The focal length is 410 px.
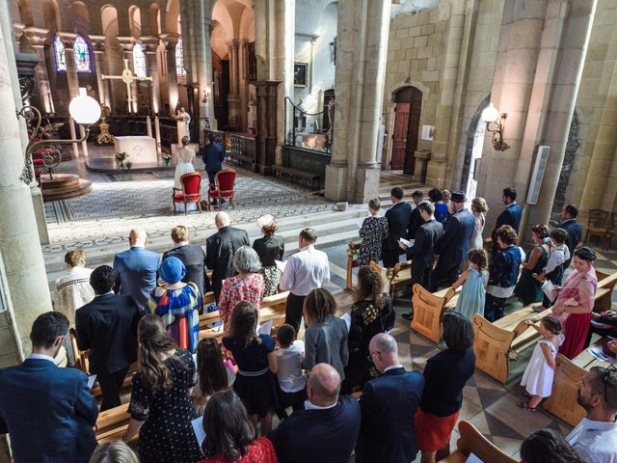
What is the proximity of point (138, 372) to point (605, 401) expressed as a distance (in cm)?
266

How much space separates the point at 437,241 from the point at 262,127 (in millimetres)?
9383

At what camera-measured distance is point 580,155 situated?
964 cm

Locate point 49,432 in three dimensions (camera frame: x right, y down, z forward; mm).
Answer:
(-1415, 1099, 2238)

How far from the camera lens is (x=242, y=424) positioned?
191 centimetres

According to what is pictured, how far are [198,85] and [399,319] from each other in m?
15.9

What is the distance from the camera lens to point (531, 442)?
6.15 ft

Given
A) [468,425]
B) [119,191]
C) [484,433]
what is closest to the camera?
[468,425]

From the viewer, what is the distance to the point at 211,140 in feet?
31.7

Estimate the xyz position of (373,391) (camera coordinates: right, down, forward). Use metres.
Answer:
(0.39, 0.95, 2.43)

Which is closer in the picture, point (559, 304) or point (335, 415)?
point (335, 415)

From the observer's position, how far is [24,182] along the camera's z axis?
320 cm

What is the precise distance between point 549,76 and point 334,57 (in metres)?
14.9

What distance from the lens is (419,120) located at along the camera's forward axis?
14430mm

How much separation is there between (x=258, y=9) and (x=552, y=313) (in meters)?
12.7

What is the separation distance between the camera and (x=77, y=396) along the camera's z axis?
224 centimetres

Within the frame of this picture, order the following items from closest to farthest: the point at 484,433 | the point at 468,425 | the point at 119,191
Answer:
the point at 468,425, the point at 484,433, the point at 119,191

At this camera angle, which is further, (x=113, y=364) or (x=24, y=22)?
(x=24, y=22)

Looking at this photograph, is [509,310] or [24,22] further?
[24,22]

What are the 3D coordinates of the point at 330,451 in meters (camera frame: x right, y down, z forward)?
(0.11, 1.16, 2.16)

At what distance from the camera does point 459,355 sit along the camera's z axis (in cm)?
279

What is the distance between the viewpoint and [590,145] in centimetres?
938

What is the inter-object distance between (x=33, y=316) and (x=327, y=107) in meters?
18.2
